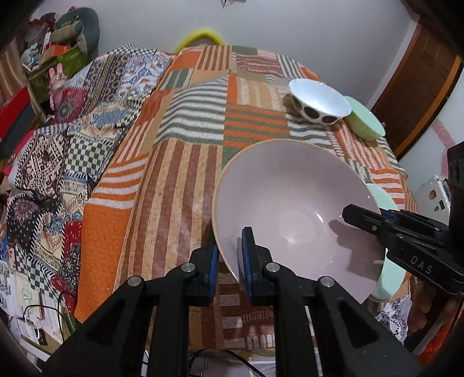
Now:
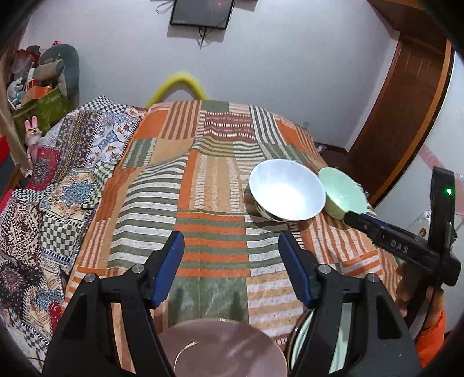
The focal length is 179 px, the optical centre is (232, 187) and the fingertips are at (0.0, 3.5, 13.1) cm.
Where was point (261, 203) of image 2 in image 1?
[301, 100]
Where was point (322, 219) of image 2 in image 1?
[349, 133]
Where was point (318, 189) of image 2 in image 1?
[345, 104]
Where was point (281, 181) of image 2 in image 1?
[314, 94]
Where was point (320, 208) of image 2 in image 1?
[347, 113]
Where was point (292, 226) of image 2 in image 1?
[325, 126]
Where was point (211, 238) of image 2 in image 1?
[258, 124]
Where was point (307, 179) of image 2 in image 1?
[335, 97]
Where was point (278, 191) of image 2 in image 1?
[313, 98]
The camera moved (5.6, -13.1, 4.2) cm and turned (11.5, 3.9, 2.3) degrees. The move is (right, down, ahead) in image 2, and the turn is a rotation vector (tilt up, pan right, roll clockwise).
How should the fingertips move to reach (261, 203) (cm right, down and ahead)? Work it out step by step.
Same point in image 1: (301, 100)
Lens distortion: too large to triangulate
Depth by eye ≈ 28.1 cm
Right of the camera = (x − centre x) × depth / focal length = (261 − 232) × 28.1 / 179 = 4.6 cm
Down from the camera = (y − centre y) × depth / focal length = (203 − 187) × 28.1 / 179 = 2.5 cm
From the fingertips = (right, down, depth) − fingertips = (4.6, 2.5, 28.1) − (0.0, 3.5, 13.1) = (4.6, -1.0, 15.0) cm
If I closed now, would that point be between the fingertips? no
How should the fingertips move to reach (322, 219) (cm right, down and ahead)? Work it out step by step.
Same point in image 1: (349, 133)
Lens distortion: too large to triangulate
Depth by eye ≈ 32.5 cm
Right of the camera ≈ 18.2 cm
Down from the camera ≈ 6.6 cm
From the fingertips = (right, down, depth) − fingertips = (18.2, 6.6, 32.5) − (0.0, 3.5, 13.1) = (18.2, 3.1, 19.4) cm
If I closed now, would that point be between the fingertips? no
